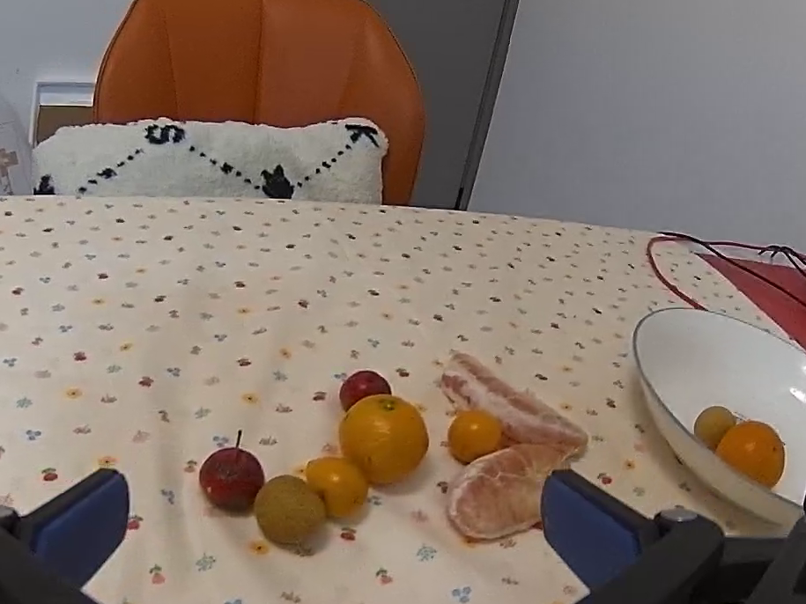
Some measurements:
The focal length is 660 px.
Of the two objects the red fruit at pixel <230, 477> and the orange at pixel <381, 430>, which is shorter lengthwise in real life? the red fruit
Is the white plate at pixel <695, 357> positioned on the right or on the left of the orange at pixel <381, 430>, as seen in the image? right
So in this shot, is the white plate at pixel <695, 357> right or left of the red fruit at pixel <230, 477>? right
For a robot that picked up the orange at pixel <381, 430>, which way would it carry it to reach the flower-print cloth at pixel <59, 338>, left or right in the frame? left
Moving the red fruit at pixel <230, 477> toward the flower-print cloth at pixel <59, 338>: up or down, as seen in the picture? up
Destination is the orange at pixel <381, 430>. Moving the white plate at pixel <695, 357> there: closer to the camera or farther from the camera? closer
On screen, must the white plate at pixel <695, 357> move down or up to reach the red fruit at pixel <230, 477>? down
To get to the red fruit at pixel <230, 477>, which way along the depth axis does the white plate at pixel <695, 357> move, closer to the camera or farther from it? closer
